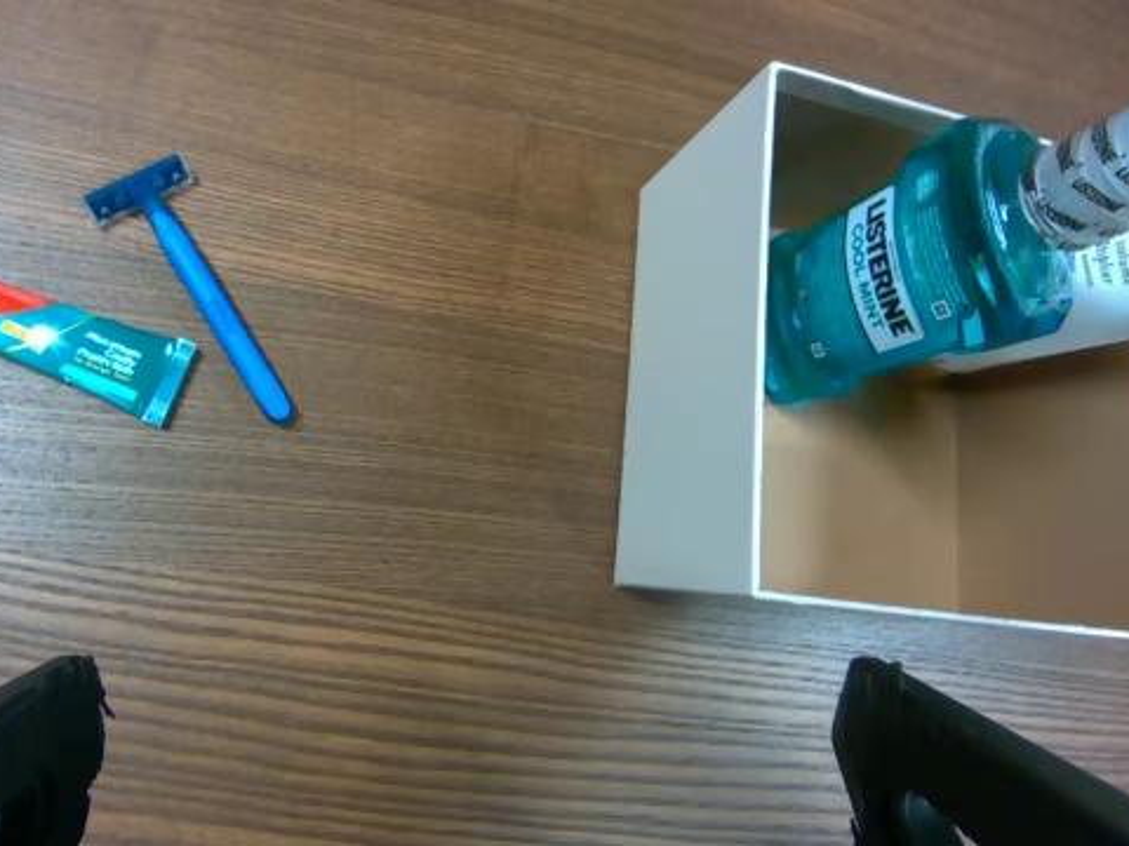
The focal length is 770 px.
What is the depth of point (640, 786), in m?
0.31
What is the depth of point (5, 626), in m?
0.27
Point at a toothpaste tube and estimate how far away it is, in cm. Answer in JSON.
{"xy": [125, 363], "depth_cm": 28.3}
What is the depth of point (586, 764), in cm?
31.0
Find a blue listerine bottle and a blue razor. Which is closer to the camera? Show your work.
Blue listerine bottle: pixel (930, 273), depth ≈ 25.0 cm
Blue razor: pixel (135, 196), depth ≈ 29.4 cm
Comparison: 25.0 < 29.4
Closer to the camera: blue listerine bottle
